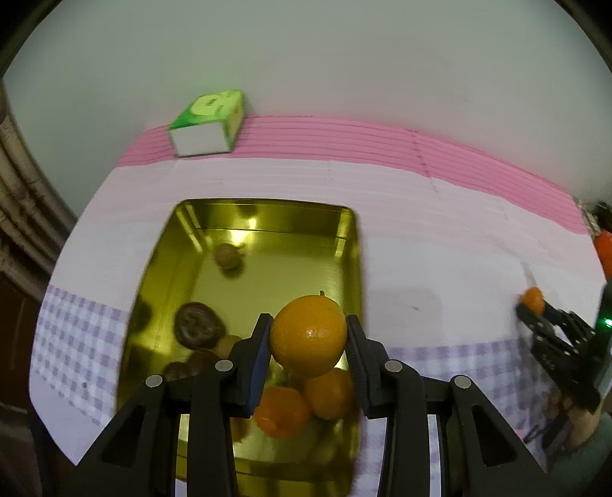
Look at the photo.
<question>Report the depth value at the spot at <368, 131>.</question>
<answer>37 cm.</answer>
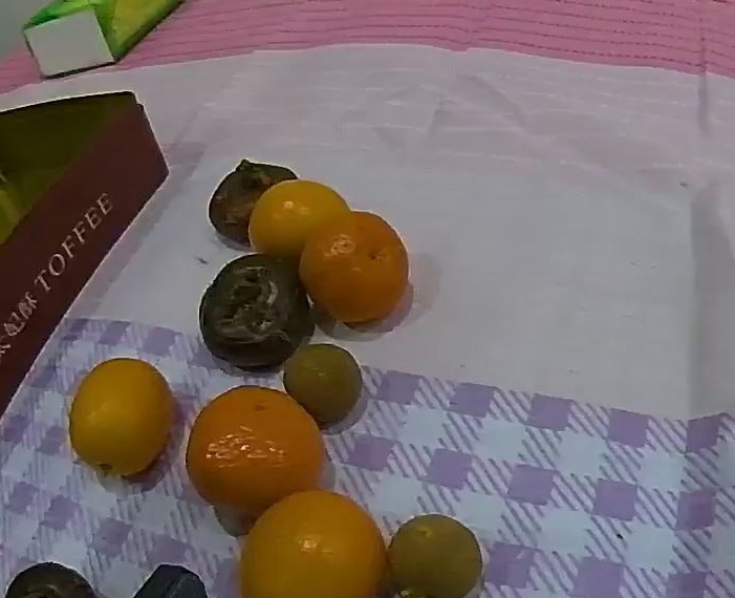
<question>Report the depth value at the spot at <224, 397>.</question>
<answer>18 cm.</answer>
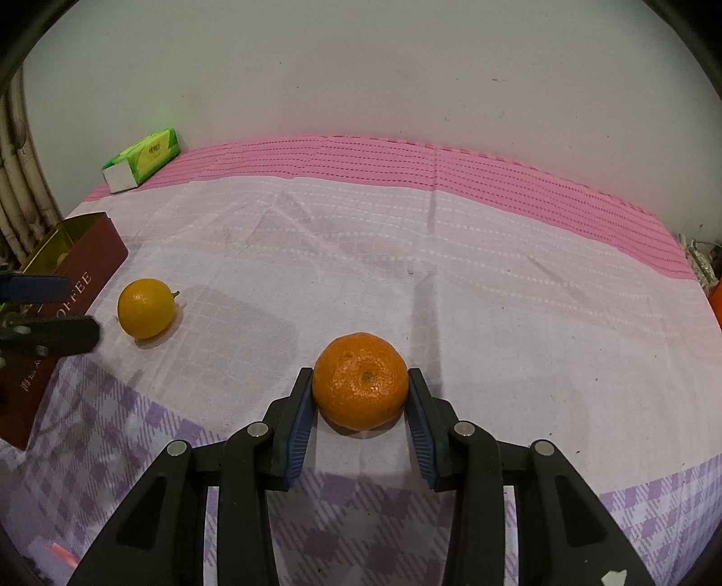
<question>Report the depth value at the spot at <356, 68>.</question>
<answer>27 cm.</answer>
